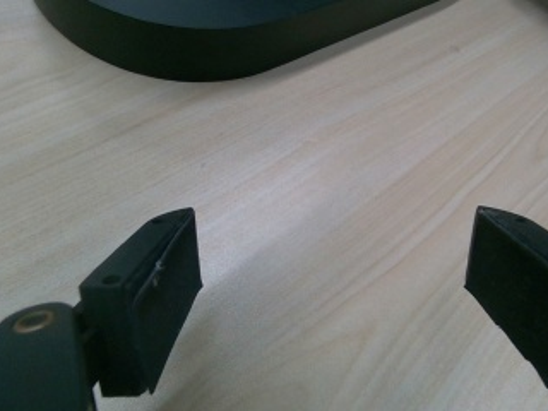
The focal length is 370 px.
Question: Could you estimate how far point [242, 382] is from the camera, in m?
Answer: 0.120 metres

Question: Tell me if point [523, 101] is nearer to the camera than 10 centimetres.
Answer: No

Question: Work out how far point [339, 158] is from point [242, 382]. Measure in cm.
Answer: 10.0 centimetres

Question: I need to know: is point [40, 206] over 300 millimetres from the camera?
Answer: No

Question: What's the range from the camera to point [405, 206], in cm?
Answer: 16.1 centimetres

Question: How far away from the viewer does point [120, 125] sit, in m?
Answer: 0.156 metres

